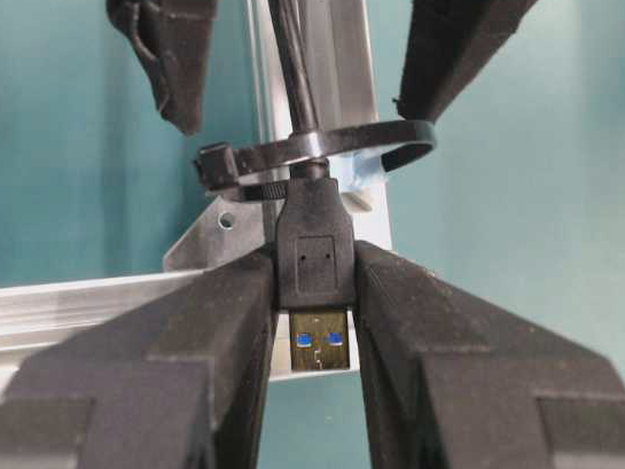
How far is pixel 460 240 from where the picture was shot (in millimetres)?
226

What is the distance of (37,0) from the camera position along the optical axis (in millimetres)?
209

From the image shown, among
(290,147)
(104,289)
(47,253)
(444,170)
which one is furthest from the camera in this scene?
(444,170)

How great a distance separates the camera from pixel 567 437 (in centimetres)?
6.8

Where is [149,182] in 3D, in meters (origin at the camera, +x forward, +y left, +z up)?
(0.210, 0.047, 0.015)

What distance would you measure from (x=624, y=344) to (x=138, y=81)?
171 millimetres

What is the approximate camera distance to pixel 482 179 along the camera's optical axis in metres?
0.230

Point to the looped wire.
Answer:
[314,253]

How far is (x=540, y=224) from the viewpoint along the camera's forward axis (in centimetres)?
23.2

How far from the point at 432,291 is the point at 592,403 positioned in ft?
0.121

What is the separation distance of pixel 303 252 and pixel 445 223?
4.12 inches

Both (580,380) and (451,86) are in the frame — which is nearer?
(580,380)

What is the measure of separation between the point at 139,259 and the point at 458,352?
0.140 m

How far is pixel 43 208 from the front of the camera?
203 millimetres

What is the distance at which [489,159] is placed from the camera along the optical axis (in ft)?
0.758

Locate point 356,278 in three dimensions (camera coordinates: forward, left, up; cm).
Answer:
(13.1, -0.8, -0.8)

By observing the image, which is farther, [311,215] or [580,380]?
[311,215]

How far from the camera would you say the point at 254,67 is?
21.3cm
